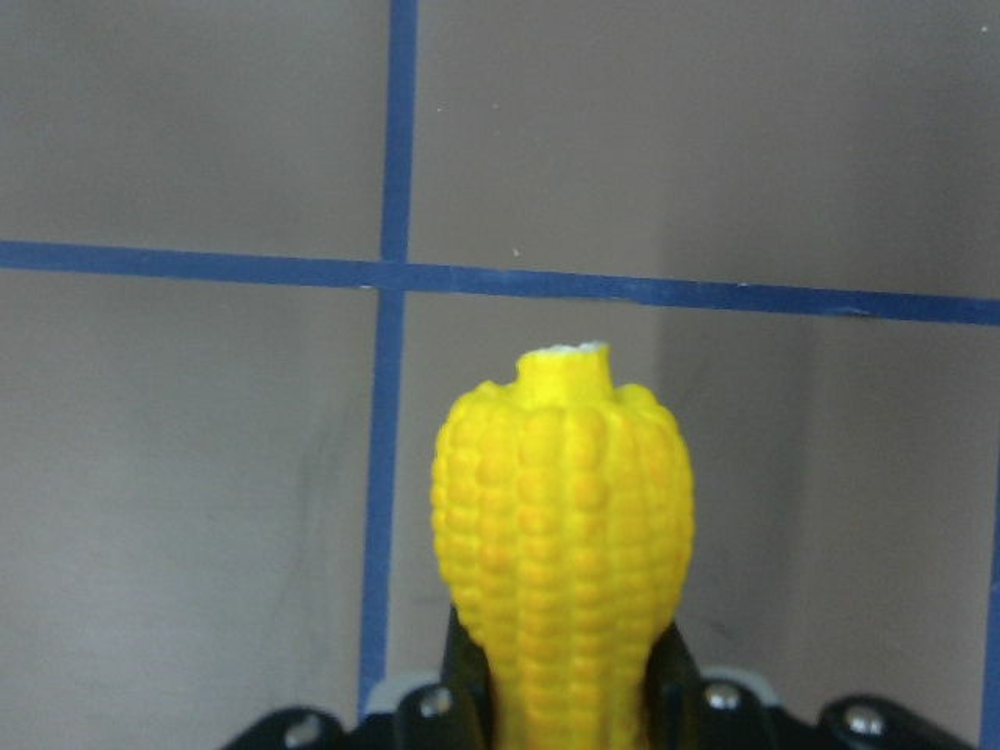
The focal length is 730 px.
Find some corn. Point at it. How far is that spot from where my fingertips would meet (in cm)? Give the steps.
Where the fingertips would meet: pixel (557, 638), depth ≈ 16.0 cm
Corn: pixel (564, 514), depth ≈ 12.5 cm
Forward = object depth − fingertip depth = 12.5 − 16.0 = -3.5 cm
Right of the fingertips ≈ -0.1 cm
Down from the fingertips ≈ -3.4 cm
Straight-line distance = √(forward² + right² + down²) = √((-3.5)² + (-0.1)² + (-3.4)²) = 4.9 cm
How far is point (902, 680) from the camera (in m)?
0.276
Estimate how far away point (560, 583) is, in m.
0.125
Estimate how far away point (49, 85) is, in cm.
26.1
